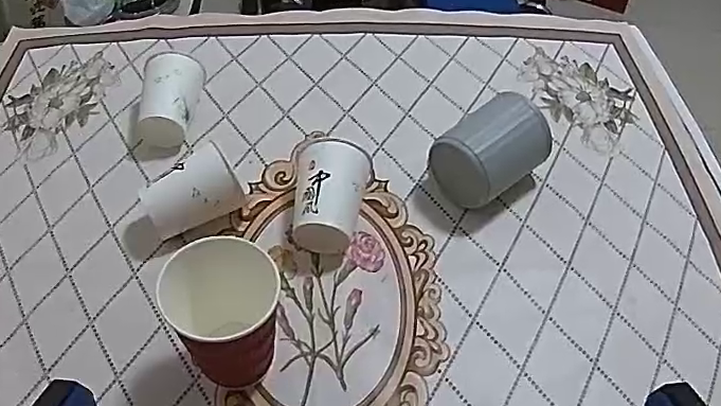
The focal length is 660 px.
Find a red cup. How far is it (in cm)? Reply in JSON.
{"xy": [222, 313], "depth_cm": 45.5}
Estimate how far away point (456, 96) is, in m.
0.753
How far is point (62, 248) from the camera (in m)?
0.588
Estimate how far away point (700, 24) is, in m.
2.278
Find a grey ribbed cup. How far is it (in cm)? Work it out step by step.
Position in the image: (490, 151)
Opposite edges: (439, 191), (540, 111)
Size in the image = sqrt((540 - 439)^2 + (191 - 111)^2) = 129 px
Real size ≈ 12.7 cm
Depth = focal length * real size / size in the image = 660 * 12.7 / 129 = 65.0 cm
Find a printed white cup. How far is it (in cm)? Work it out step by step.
Position in the image: (328, 193)
Opposite edges: (306, 250), (341, 139)
Size in the image = sqrt((341 - 306)^2 + (250 - 139)^2) = 116 px
Real size ≈ 10.5 cm
Depth = focal length * real size / size in the image = 660 * 10.5 / 116 = 59.7 cm
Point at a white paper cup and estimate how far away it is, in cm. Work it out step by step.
Position in the image: (188, 198)
Opposite edges: (147, 214), (233, 168)
Size in the image = sqrt((233 - 147)^2 + (214 - 168)^2) = 98 px
Real size ≈ 8.9 cm
Depth = focal length * real size / size in the image = 660 * 8.9 / 98 = 59.9 cm
